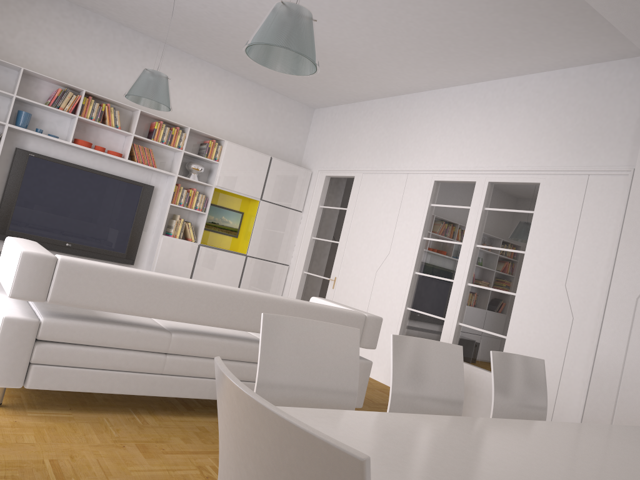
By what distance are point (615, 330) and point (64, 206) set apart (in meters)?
5.99

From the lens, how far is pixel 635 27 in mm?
3975

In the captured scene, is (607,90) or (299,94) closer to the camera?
(607,90)

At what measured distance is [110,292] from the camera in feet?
10.4

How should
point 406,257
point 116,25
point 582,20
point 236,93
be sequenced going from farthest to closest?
point 236,93 → point 116,25 → point 406,257 → point 582,20

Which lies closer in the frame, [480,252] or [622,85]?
[622,85]

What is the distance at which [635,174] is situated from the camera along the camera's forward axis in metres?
4.35

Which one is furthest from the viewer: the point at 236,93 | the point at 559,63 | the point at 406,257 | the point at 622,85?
the point at 236,93

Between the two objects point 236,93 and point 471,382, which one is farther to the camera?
point 236,93

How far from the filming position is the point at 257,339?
395 cm

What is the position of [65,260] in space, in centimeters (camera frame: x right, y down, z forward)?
(-139, 18, 303)

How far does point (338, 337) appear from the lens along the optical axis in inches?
88.5

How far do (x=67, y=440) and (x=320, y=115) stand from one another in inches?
261

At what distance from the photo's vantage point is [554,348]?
4.73m

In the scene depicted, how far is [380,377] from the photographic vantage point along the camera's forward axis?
20.7ft

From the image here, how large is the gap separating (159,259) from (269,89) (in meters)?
3.05

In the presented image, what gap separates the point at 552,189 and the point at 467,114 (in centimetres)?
148

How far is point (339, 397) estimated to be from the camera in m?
2.18

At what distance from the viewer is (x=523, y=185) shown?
5.41 metres

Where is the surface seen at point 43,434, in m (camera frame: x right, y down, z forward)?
(-1.38, 1.03, 2.76)

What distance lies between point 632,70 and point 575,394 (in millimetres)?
2773

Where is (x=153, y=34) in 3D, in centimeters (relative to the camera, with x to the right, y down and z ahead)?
(-214, -250, 713)

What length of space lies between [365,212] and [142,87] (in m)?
3.22
